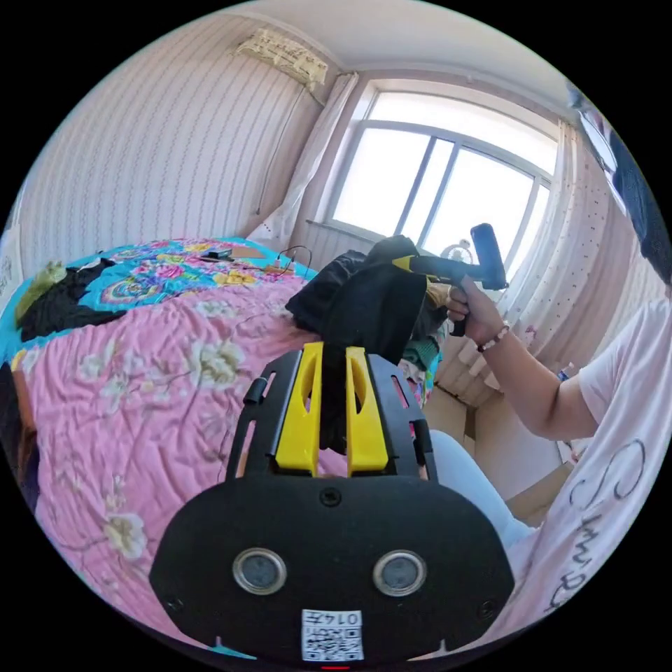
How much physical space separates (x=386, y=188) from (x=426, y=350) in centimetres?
190.6

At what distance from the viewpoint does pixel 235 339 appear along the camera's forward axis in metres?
0.561

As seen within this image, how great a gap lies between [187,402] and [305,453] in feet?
1.467

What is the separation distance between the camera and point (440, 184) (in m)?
1.358

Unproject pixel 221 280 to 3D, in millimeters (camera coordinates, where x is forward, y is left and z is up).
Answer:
(873, 602, 319)

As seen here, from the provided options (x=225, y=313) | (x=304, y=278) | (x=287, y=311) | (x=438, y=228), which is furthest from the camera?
(x=438, y=228)

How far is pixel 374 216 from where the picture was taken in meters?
1.812

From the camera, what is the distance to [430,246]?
163.4cm

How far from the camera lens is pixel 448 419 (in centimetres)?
143.3

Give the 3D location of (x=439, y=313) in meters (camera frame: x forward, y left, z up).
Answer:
(0.608, -0.337, 0.097)

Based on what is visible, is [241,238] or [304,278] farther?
[241,238]

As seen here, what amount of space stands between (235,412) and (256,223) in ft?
7.239

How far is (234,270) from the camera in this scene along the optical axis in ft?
3.345

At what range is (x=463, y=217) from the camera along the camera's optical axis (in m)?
1.391

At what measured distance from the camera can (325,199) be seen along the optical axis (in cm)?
186.3

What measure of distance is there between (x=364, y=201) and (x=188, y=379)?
2.230m

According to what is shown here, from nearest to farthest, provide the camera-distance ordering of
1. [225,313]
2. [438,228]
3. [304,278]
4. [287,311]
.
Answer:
[225,313] → [287,311] → [304,278] → [438,228]

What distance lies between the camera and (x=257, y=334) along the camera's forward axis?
615mm

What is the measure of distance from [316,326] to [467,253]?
1477 mm

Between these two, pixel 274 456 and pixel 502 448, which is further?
pixel 502 448

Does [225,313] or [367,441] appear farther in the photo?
[225,313]

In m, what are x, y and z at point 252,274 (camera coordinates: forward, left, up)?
(1.063, 0.516, 0.408)

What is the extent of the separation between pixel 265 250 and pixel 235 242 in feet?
1.110
